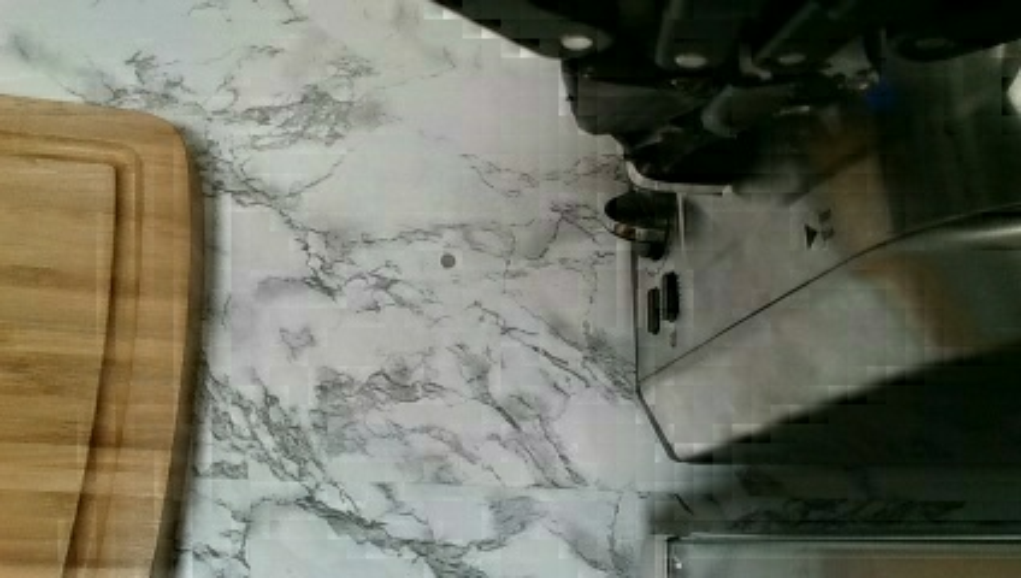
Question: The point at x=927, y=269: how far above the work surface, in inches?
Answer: 6.4 inches

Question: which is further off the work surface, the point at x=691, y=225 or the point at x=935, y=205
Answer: the point at x=935, y=205

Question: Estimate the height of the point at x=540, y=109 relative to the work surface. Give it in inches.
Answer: 0.0 inches

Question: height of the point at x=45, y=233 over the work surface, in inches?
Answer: 0.7 inches

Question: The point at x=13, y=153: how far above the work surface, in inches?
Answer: 0.7 inches

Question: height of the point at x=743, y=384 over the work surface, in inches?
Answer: 3.7 inches

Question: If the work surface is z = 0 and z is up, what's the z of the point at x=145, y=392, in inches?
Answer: 0.7 inches

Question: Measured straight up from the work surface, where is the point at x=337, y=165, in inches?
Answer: 0.0 inches

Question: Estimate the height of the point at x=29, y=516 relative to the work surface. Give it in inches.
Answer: 0.7 inches

